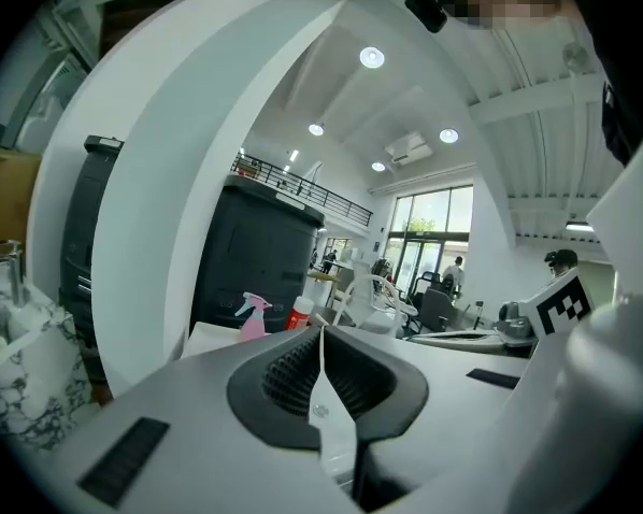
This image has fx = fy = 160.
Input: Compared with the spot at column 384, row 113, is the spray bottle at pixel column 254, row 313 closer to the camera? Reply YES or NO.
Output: YES
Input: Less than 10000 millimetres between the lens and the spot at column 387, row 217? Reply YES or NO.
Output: YES
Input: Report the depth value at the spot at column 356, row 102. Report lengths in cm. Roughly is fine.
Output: Around 378 centimetres.
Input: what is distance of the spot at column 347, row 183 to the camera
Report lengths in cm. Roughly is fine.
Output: About 646 centimetres.
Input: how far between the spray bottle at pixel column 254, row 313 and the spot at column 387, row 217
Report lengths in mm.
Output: roughly 7308 millimetres
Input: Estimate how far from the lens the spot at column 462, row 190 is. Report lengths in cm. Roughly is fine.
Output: Roughly 431 centimetres.
